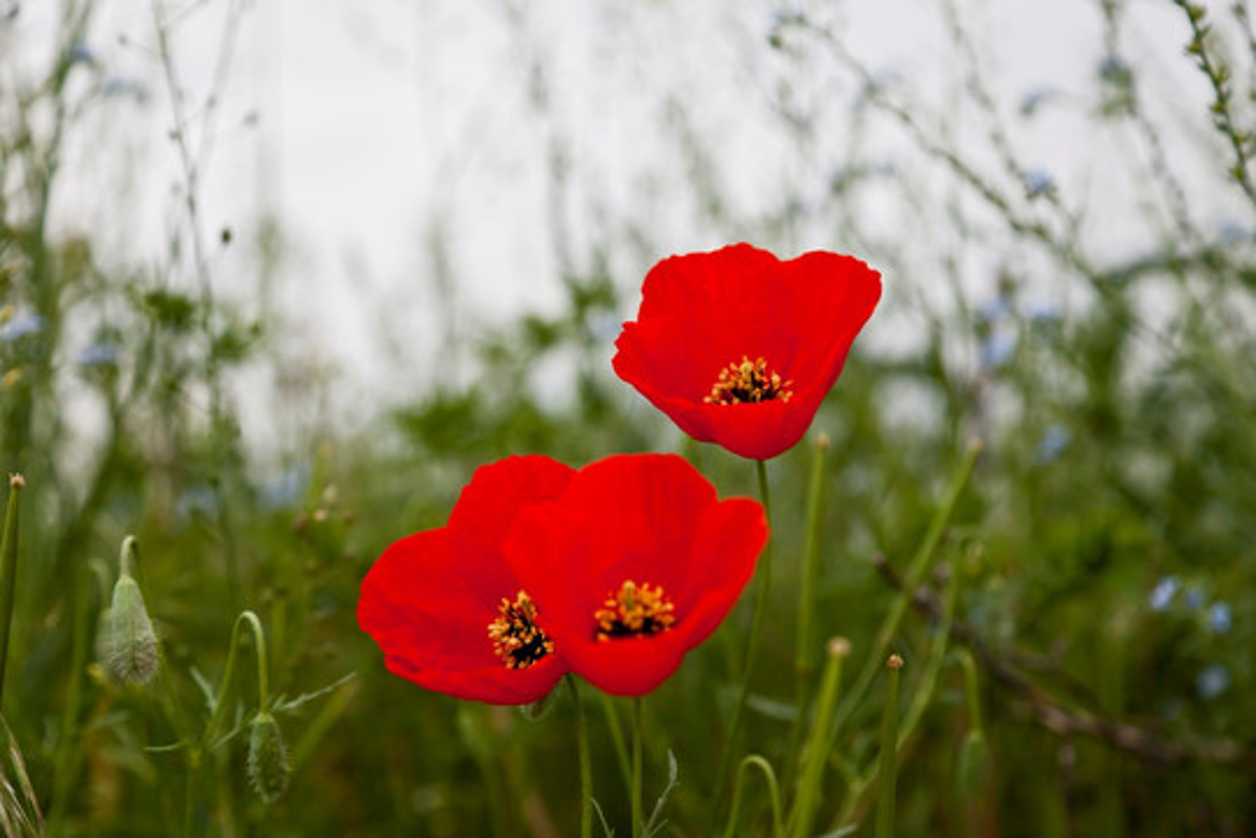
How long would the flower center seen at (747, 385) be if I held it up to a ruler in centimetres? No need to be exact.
Around 2 centimeters
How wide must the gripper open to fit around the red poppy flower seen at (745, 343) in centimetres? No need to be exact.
Around 7 centimeters
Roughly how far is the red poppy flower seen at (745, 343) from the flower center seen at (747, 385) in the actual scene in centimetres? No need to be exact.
Around 1 centimeter
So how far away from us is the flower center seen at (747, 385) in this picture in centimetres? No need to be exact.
Around 49 centimeters
